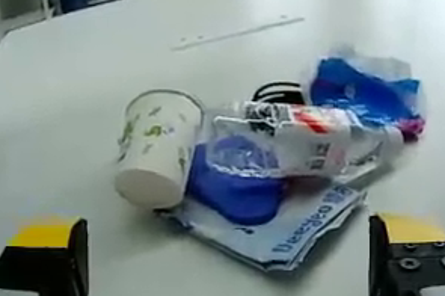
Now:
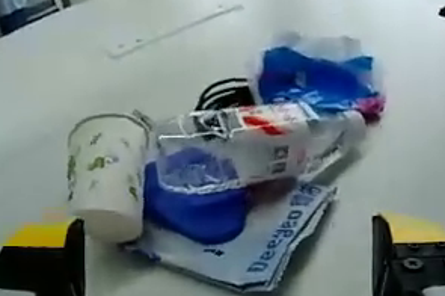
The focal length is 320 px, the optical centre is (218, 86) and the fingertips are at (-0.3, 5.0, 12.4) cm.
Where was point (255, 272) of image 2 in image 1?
[279, 252]
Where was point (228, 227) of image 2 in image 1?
[262, 211]
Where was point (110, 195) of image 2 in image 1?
[161, 161]
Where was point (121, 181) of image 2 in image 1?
[173, 151]
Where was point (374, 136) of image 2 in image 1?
[410, 154]
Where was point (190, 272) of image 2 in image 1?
[219, 245]
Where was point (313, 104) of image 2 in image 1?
[358, 115]
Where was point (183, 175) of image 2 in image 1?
[228, 158]
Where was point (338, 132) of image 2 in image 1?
[376, 142]
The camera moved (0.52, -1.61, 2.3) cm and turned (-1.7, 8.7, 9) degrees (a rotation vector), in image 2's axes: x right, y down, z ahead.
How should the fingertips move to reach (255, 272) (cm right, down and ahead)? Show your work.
In image 1: (279, 252)
Lens distortion: too large to triangulate
Estimated depth ≈ 17.0 cm
Right of the camera ≈ 2.3 cm
Down from the camera ≈ 11.2 cm
Offset = (right, down, depth) - fingertips = (2.3, 11.2, 17.0) - (-0.3, 5.0, 12.4) = (2.6, 6.2, 4.6) cm
Is that point where the fingertips would close? no
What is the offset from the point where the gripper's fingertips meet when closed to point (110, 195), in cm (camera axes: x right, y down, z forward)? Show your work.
In image 1: (161, 161)
Lens distortion: too large to triangulate
Estimated depth ≈ 19.2 cm
Right of the camera ≈ -7.0 cm
Down from the camera ≈ 7.1 cm
Offset = (right, down, depth) - fingertips = (-7.0, 7.1, 19.2) - (-0.3, 5.0, 12.4) = (-6.7, 2.1, 6.8) cm
Is that point where the fingertips would close? no
